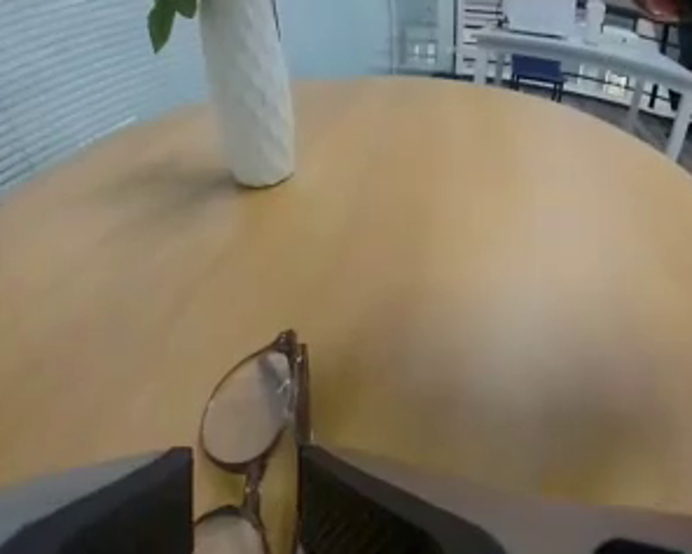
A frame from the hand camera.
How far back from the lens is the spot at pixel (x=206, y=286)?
The depth is 23 centimeters.
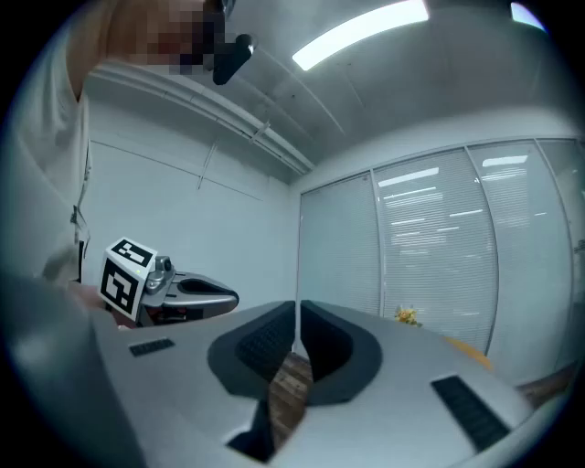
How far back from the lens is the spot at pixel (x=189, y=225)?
The depth is 124 centimeters.
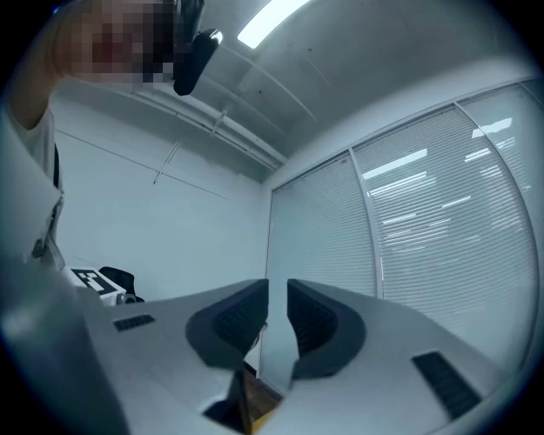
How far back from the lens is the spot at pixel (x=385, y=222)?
The depth is 69 centimeters.
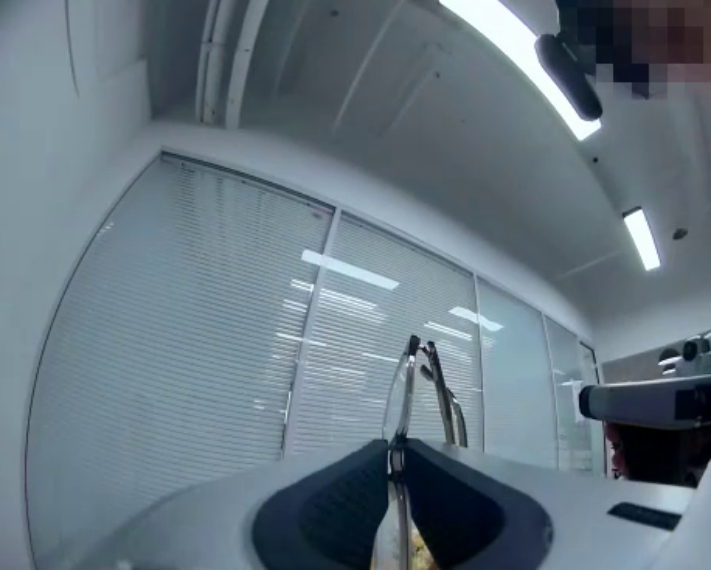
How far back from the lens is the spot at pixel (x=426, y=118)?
The depth is 188 centimeters.
